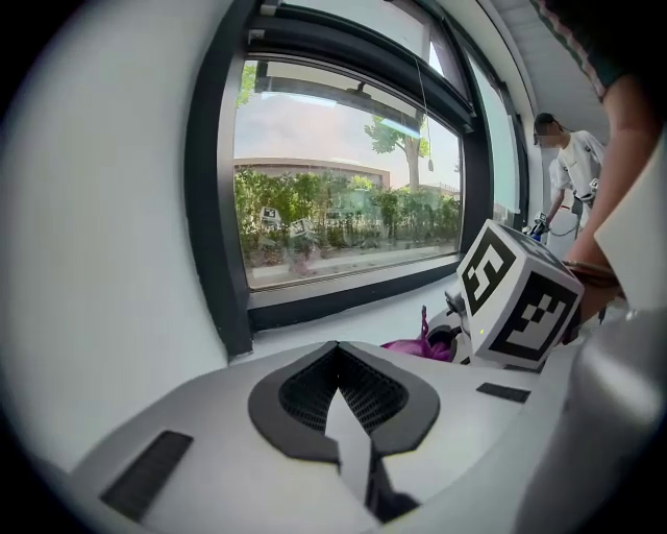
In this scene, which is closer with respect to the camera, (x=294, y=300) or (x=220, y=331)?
(x=220, y=331)

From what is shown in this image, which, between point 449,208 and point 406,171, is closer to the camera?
point 406,171

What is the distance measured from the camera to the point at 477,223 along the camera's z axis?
53.1 centimetres

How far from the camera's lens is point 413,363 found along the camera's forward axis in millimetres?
66

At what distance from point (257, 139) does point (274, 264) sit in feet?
0.90

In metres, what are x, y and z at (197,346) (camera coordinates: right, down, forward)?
(-0.147, 0.088, 0.126)

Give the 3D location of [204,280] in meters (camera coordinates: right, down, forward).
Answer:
(-0.166, 0.019, 0.169)

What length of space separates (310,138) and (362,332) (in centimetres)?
42.4

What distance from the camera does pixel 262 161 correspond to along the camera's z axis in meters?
0.27

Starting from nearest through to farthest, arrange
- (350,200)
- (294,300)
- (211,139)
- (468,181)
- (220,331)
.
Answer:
(211,139) → (220,331) → (294,300) → (350,200) → (468,181)

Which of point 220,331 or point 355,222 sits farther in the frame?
point 355,222

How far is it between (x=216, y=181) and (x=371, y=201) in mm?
360

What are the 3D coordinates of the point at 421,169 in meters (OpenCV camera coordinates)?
(0.298, -0.329, 0.450)

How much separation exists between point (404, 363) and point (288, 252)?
1.071ft

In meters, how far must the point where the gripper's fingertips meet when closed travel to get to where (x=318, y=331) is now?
0.19

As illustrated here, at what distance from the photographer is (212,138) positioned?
12.7cm

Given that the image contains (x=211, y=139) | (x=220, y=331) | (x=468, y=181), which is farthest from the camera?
(x=468, y=181)

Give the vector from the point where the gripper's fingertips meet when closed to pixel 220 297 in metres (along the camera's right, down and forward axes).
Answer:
(-0.161, -0.010, 0.072)

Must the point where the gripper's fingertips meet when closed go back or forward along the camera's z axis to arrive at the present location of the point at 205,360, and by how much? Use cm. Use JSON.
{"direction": "forward", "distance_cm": 2.4}

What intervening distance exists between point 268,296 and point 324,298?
112 millimetres

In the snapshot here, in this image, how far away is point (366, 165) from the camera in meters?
0.37

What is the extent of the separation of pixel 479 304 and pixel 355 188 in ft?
1.22

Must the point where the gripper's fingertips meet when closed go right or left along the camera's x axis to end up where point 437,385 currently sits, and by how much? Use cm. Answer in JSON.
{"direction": "right", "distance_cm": 3.3}

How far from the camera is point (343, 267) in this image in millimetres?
419

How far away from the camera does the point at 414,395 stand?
44 millimetres

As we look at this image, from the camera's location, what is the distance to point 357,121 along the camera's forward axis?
1.063 ft

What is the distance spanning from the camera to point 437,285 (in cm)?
44.0
